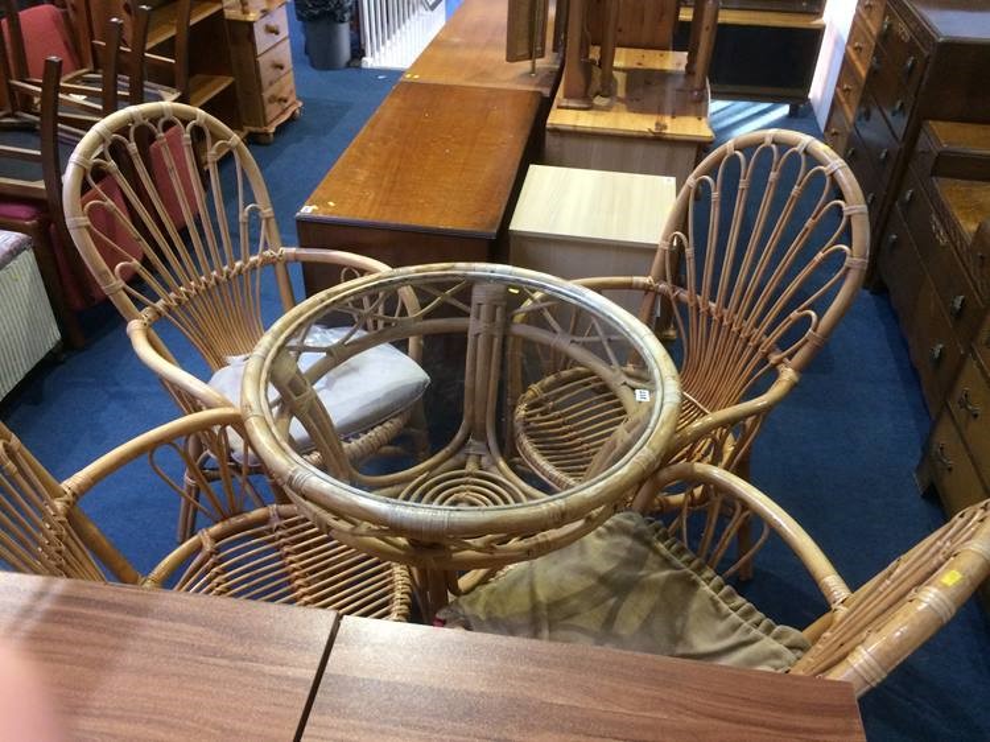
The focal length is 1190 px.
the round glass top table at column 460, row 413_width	2.4 ft
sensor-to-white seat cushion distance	7.2 ft
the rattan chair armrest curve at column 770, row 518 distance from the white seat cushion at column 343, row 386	2.7 ft
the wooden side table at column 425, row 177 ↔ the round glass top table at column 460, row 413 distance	2.3 ft
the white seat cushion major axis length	1.3 ft
